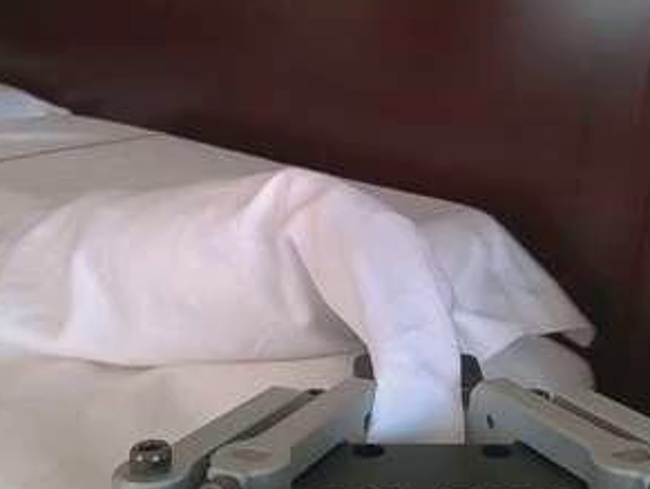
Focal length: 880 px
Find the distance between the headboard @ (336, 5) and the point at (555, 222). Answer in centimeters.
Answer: 35.2
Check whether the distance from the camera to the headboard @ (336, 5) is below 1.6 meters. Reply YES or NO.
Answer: YES
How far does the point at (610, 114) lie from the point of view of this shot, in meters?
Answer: 0.831
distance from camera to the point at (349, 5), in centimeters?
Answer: 97.9
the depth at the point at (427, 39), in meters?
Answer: 0.928
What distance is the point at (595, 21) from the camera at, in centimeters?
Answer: 82.0
